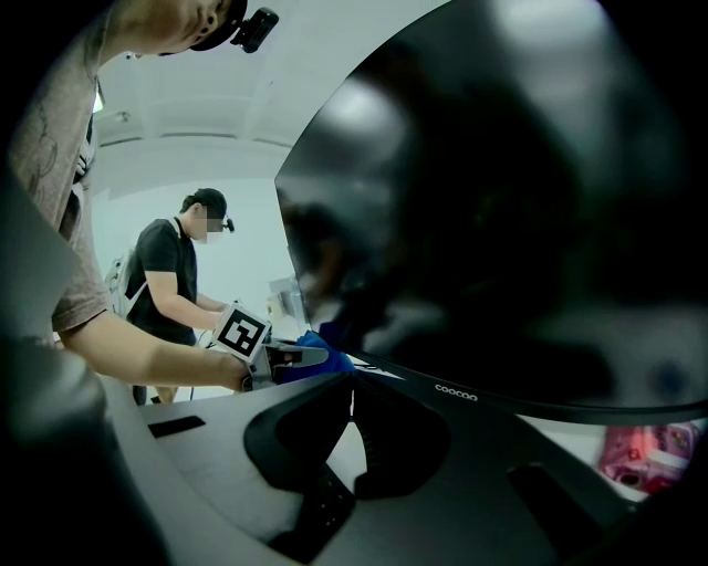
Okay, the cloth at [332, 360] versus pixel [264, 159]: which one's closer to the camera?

cloth at [332, 360]

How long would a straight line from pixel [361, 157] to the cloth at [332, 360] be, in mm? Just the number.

334

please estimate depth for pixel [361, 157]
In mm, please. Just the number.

141

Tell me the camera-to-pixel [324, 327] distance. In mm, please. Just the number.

312

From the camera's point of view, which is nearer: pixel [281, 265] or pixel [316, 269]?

pixel [316, 269]

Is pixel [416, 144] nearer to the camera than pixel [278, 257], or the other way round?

pixel [416, 144]

